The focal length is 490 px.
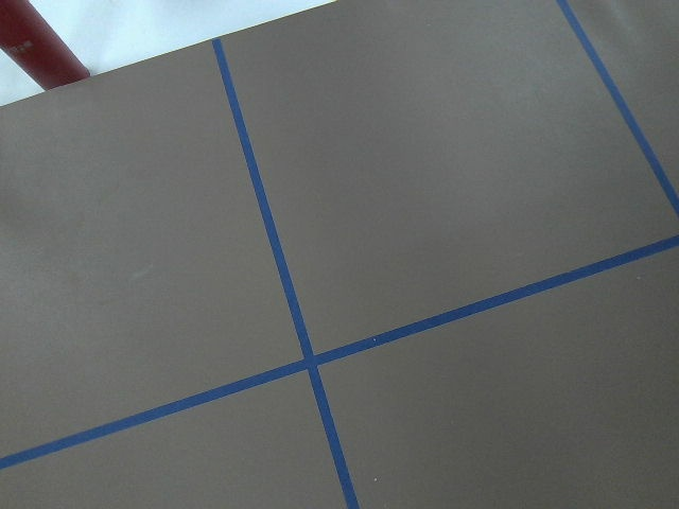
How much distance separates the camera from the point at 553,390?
458 mm

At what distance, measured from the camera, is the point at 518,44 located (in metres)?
0.559

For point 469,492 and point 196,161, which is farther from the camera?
point 196,161

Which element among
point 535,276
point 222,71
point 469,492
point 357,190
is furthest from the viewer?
point 222,71

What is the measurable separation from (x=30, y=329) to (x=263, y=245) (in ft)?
0.829

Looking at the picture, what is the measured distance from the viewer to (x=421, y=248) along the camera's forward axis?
1.646 ft

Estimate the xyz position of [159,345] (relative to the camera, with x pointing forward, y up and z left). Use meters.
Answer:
(0.491, -0.087, 0.179)

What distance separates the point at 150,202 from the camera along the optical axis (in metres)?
0.533

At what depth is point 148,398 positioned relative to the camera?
0.478 metres

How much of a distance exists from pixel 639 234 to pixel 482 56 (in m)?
0.255

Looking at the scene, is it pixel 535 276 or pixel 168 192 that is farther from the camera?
pixel 168 192

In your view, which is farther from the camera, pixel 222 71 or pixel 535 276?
pixel 222 71

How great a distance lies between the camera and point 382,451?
453mm

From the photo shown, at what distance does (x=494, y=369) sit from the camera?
1.530 feet

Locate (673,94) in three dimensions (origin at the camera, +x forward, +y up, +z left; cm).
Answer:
(53.1, 17.6, -36.1)

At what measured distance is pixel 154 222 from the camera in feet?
1.729

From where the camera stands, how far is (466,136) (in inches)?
20.96

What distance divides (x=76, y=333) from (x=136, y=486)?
0.162 metres

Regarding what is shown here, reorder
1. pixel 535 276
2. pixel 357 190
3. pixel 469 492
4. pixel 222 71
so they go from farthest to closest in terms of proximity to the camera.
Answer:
pixel 222 71
pixel 357 190
pixel 535 276
pixel 469 492

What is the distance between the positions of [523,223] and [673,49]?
27.4 cm

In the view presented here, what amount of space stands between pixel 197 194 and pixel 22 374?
9.87 inches

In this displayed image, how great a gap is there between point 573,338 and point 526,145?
205mm

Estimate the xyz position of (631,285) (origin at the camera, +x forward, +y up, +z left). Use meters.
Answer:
(0.479, -0.028, -0.284)
